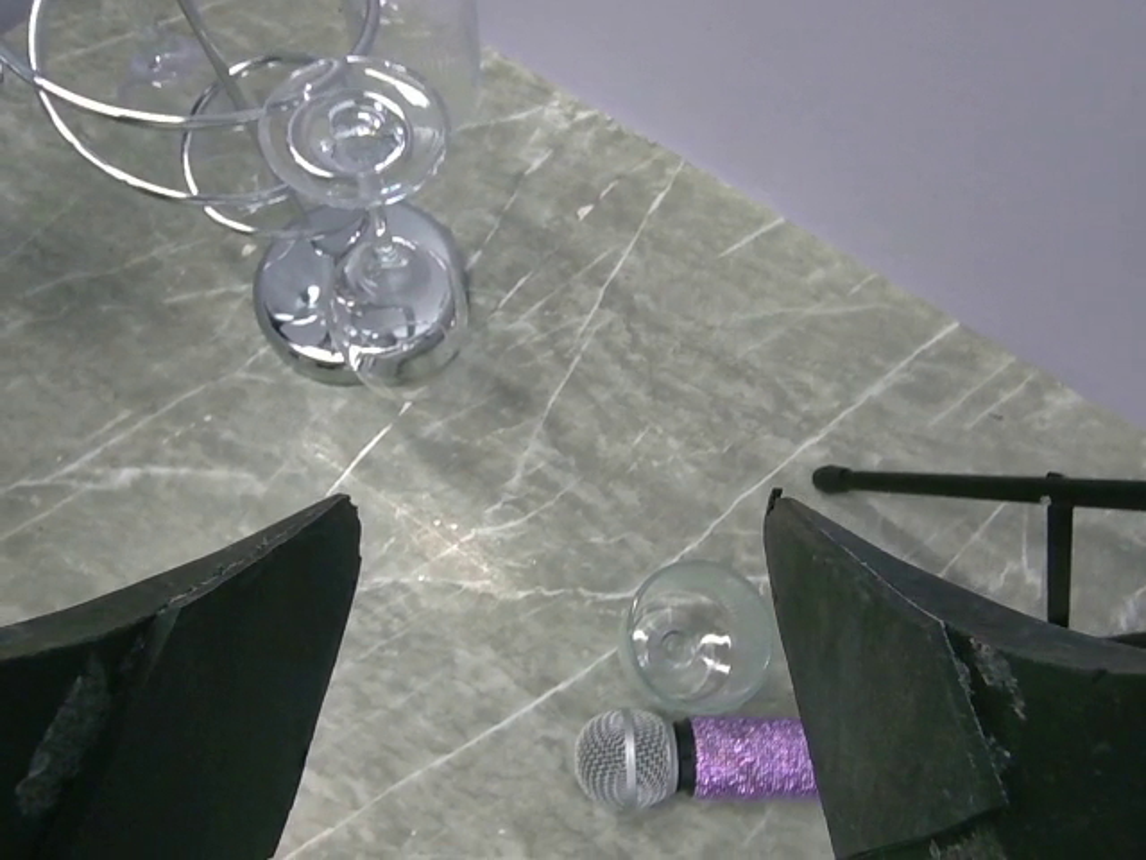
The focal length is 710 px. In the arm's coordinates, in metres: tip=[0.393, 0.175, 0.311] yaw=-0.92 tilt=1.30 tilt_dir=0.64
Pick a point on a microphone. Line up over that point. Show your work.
Microphone: at (638, 756)
Where the gripper would land: (570, 660)
Gap right in the image ≈ 0.035 m
Gap up in the image ≈ -0.051 m
Image right, in the arm's axes = (cos(yaw), sin(yaw)) = (cos(-0.92), sin(-0.92)) = (0.606, -0.796)
Image up, in the arm's axes = (-sin(yaw), cos(yaw)) = (0.796, 0.606)
Move = gap right × image right + gap up × image up = 0.035 × (0.606, -0.796) + (-0.051) × (0.796, 0.606) = (-0.019, -0.059) m
Goal = tip + move = (0.393, 0.175) + (-0.019, -0.059) = (0.374, 0.116) m
Length of the move = √((-0.019)² + (-0.059)²) = 0.062 m
Lined up already (within 0.02 m)? 0.062 ≥ 0.02, so no
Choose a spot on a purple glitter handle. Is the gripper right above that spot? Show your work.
Purple glitter handle: at (749, 760)
Where the gripper would land: (570, 660)
Gap right in the image ≈ 0.094 m
Gap up in the image ≈ -0.053 m
Image right, in the arm's axes = (cos(yaw), sin(yaw)) = (cos(-0.92), sin(-0.92)) = (0.606, -0.796)
Image up, in the arm's axes = (-sin(yaw), cos(yaw)) = (0.796, 0.606)
Move = gap right × image right + gap up × image up = 0.094 × (0.606, -0.796) + (-0.053) × (0.796, 0.606) = (0.015, -0.107) m
Goal = tip + move = (0.393, 0.175) + (0.015, -0.107) = (0.408, 0.068) m
Length of the move = √(0.015² + (-0.107)²) = 0.108 m
Lined up (within 0.02 m)? 0.108 ≥ 0.02, so no
